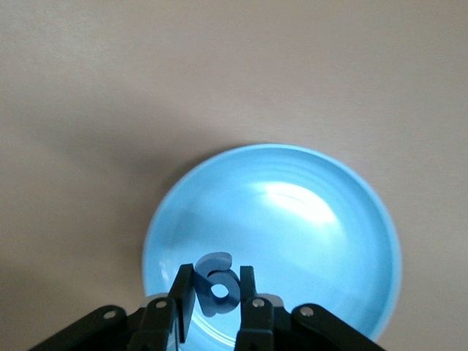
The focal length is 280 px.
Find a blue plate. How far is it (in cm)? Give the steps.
Location: (293, 215)
Opposite edges: (158, 208), (400, 256)
Apparent size = √((400 - 158)² + (256 - 208)²) = 247 px
Actual size ≈ 18.7 cm
Distance = focal length × actual size / apparent size = 280 × 18.7 / 247 = 21.2 cm
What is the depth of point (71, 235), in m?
0.24
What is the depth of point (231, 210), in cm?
23.4
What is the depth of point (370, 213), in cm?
22.2
